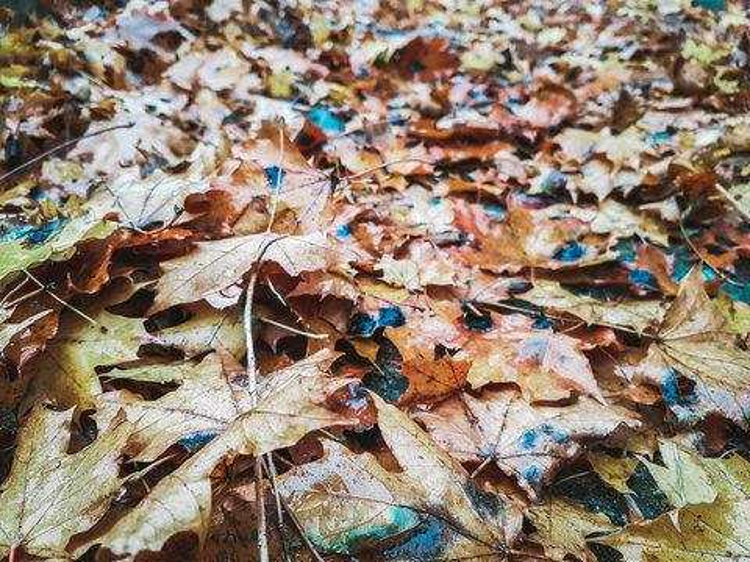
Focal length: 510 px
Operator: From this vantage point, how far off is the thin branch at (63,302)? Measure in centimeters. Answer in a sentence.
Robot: The thin branch at (63,302) lies at roughly 26 centimeters from the camera.
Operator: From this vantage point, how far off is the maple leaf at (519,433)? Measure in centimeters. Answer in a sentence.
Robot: The maple leaf at (519,433) lies at roughly 25 centimeters from the camera.
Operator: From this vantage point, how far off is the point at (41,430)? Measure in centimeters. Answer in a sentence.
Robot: The point at (41,430) lies at roughly 22 centimeters from the camera.
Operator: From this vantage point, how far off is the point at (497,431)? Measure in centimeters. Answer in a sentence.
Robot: The point at (497,431) lies at roughly 25 centimeters from the camera.
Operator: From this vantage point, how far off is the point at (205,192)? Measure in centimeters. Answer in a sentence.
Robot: The point at (205,192) lies at roughly 32 centimeters from the camera.
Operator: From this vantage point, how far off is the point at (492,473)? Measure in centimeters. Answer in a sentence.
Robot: The point at (492,473) lies at roughly 24 centimeters from the camera.
